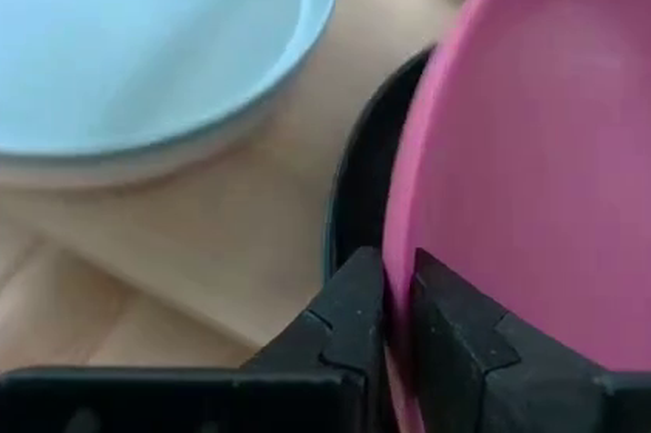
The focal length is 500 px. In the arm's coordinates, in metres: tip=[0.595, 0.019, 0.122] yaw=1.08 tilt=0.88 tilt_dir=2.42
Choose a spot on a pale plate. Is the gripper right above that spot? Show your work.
Pale plate: at (85, 166)
Going straight down, the gripper lands at: (397, 270)
Offset right in the picture ≈ -0.080 m
Offset up in the picture ≈ 0.040 m
Picture right, in the arm's axes = (cos(yaw), sin(yaw)) = (cos(1.08), sin(1.08)) = (0.471, 0.882)
Picture up, in the arm's axes = (-sin(yaw), cos(yaw)) = (-0.882, 0.471)
Move = offset right · picture right + offset up · picture up = -0.080 · (0.471, 0.882) + 0.040 · (-0.882, 0.471) = (-0.073, -0.052) m
New position = tip + move = (0.595, 0.019) + (-0.073, -0.052) = (0.522, -0.033) m
Distance to move = √((-0.073)² + (-0.052)²) = 0.090 m
Lined up (within 0.02 m)? 0.090 ≥ 0.02, so no
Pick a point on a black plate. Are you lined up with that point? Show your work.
Black plate: at (348, 198)
Going straight down, the gripper lands at: (397, 270)
Offset right in the picture ≈ -0.001 m
Offset up in the picture ≈ 0.037 m
Picture right, in the arm's axes = (cos(yaw), sin(yaw)) = (cos(1.08), sin(1.08)) = (0.471, 0.882)
Picture up, in the arm's axes = (-sin(yaw), cos(yaw)) = (-0.882, 0.471)
Move = offset right · picture right + offset up · picture up = -0.001 · (0.471, 0.882) + 0.037 · (-0.882, 0.471) = (-0.033, 0.017) m
New position = tip + move = (0.595, 0.019) + (-0.033, 0.017) = (0.562, 0.036) m
Distance to move = √((-0.033)² + 0.017²) = 0.037 m
Lined up (within 0.02 m)? 0.037 ≥ 0.02, so no
